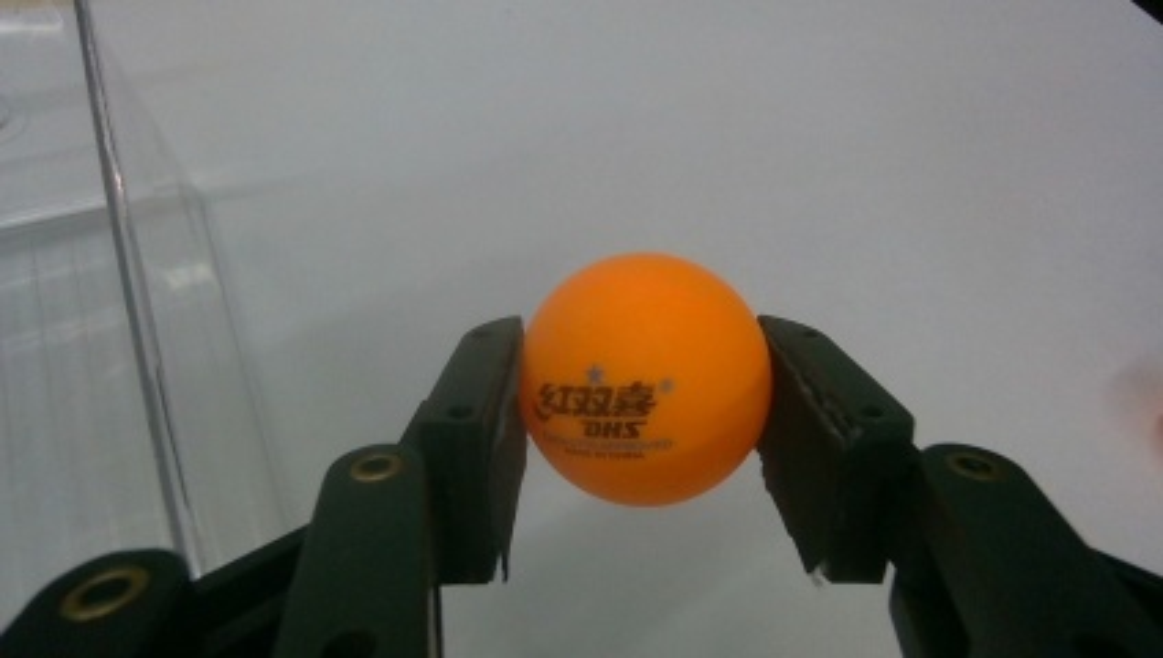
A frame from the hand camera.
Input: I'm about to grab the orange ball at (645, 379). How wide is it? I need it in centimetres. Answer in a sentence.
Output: The span of the orange ball at (645, 379) from edge to edge is 3.4 centimetres.
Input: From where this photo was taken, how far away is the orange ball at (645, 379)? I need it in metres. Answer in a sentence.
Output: Looking through the camera, the orange ball at (645, 379) is about 0.070 metres away.
